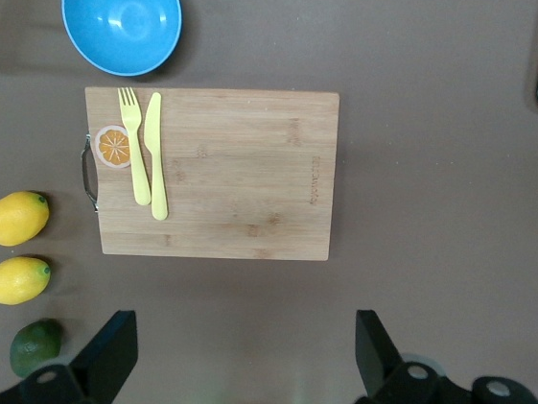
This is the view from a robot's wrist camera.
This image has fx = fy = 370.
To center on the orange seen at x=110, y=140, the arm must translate left.
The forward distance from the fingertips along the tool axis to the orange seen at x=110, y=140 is 33 cm.
